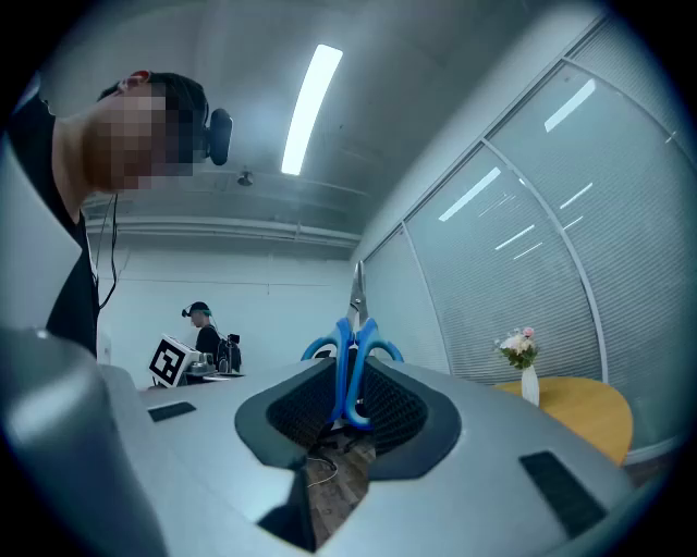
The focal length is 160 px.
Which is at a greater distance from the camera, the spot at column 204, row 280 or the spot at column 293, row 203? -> spot at column 293, row 203
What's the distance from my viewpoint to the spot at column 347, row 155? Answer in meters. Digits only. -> 2.00
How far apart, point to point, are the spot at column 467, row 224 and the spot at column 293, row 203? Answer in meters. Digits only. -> 2.35
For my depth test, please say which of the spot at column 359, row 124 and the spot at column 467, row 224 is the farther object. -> spot at column 359, row 124
